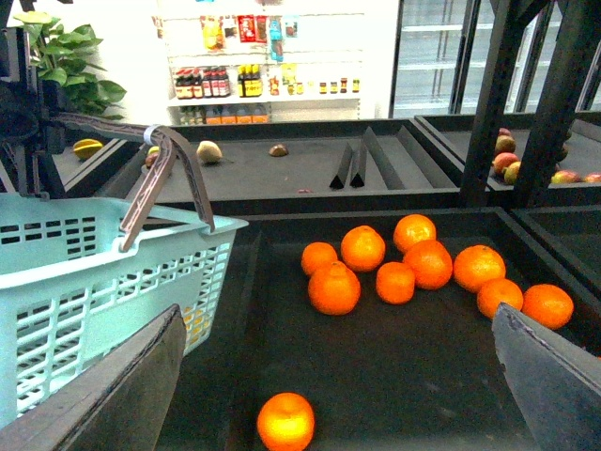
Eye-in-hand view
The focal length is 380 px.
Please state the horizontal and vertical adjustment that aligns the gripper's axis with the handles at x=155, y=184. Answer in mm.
Left by 138 mm, down by 62 mm
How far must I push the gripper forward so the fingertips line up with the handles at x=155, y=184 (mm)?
232 mm
